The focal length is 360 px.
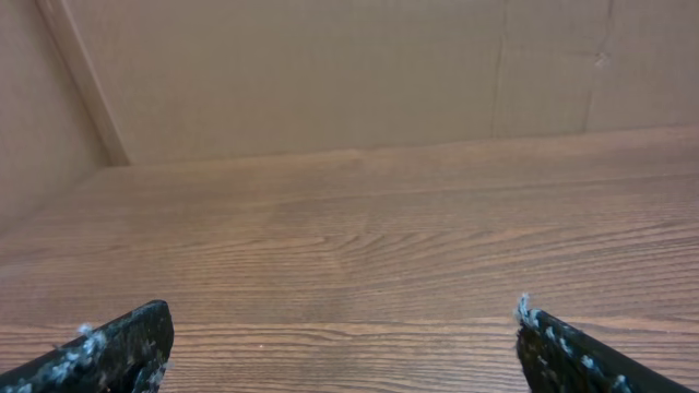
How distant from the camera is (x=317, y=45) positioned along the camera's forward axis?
0.55 metres

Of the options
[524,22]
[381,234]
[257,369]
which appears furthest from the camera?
[524,22]

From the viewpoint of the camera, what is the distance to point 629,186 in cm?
42.8

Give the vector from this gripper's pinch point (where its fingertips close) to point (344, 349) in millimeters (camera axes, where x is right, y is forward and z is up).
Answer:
(-4, 185, -87)

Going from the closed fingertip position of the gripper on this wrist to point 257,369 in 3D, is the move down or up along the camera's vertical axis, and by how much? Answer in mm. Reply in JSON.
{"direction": "down", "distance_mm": 100}

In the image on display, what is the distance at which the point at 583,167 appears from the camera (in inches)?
18.88

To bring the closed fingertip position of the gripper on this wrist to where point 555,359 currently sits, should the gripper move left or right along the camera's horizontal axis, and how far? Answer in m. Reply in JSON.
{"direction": "right", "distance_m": 0.047}

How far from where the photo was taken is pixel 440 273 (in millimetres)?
339

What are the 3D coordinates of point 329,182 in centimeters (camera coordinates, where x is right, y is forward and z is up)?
(-3.2, 52.7, 2.1)

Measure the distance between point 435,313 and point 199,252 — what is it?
27.6cm

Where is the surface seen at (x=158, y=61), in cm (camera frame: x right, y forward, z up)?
(-31.7, 58.3, 22.5)

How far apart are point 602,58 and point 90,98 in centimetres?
84.8

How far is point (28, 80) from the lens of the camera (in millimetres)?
564

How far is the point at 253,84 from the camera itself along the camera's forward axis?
23.14 inches

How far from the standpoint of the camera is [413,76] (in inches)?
22.10

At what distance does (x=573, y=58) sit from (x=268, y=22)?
1.530ft

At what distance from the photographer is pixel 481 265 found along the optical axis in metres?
0.34

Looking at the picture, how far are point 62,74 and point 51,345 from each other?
20.43 inches

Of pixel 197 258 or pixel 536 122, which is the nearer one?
pixel 197 258

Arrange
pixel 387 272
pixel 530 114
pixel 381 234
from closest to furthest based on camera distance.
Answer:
pixel 387 272
pixel 381 234
pixel 530 114

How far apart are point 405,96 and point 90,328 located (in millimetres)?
506

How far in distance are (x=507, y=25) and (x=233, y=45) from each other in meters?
0.42

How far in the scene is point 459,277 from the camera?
13.09 inches

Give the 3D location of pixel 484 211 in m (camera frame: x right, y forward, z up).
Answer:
(0.158, 0.418, -0.016)

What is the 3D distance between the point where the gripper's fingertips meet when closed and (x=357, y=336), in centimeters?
21.0

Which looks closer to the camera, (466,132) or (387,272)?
(387,272)

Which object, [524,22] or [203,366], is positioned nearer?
[203,366]
